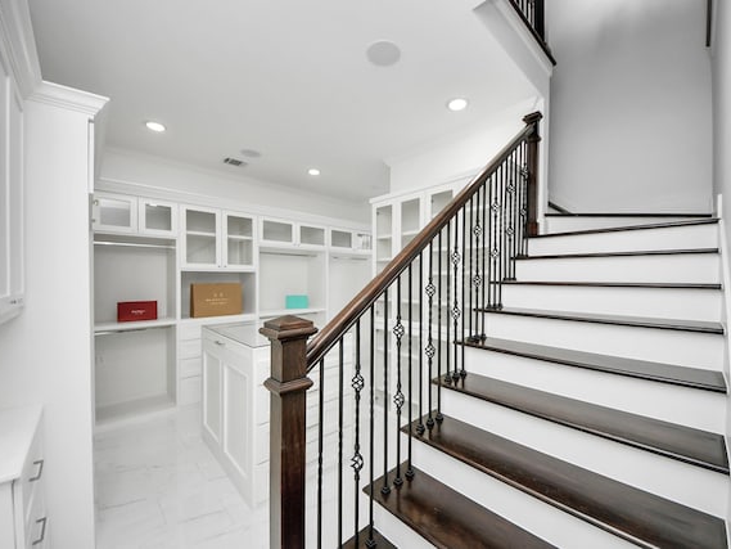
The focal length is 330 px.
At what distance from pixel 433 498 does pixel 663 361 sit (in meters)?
1.13

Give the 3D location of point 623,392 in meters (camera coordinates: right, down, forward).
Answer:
(1.04, 0.48, 1.25)

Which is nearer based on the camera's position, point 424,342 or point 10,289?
point 10,289

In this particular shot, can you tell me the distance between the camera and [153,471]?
252 cm

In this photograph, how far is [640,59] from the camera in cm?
291

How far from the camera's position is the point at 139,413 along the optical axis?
3419 mm

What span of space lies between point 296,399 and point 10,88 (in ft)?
5.39

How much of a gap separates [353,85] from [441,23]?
75 cm

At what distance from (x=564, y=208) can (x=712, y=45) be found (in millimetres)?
1548

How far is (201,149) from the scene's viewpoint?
3539 mm

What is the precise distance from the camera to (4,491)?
1118mm

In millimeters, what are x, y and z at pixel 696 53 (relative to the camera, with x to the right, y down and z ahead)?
(2861, -1903, 2647)

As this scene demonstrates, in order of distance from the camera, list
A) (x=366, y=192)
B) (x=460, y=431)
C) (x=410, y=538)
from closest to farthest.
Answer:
(x=410, y=538), (x=460, y=431), (x=366, y=192)

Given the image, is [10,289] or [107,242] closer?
[10,289]

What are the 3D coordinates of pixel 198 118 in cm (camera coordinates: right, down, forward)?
(-142, -133, 287)

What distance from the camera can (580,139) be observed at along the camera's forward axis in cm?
323

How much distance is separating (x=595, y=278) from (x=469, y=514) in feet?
4.79

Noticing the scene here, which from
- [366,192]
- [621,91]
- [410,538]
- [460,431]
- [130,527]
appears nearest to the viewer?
[410,538]

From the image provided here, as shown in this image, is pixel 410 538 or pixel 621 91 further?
pixel 621 91

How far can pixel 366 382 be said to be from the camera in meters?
3.49

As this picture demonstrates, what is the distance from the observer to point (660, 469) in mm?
1010

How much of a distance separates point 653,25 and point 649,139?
1.07 m

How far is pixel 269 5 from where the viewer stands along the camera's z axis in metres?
1.70
